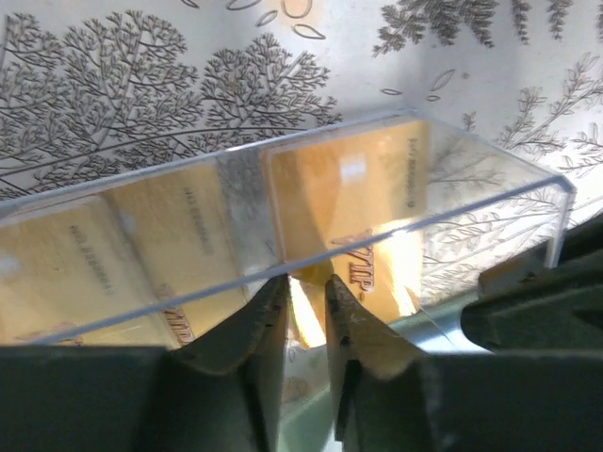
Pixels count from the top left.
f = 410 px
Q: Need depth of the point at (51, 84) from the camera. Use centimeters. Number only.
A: 11.1
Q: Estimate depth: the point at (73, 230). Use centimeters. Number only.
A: 12.1
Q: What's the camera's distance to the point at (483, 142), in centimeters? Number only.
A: 14.9
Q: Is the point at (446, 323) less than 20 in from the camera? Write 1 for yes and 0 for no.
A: 1
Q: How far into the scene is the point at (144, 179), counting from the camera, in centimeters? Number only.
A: 12.6
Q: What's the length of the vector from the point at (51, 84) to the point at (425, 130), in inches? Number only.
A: 4.5
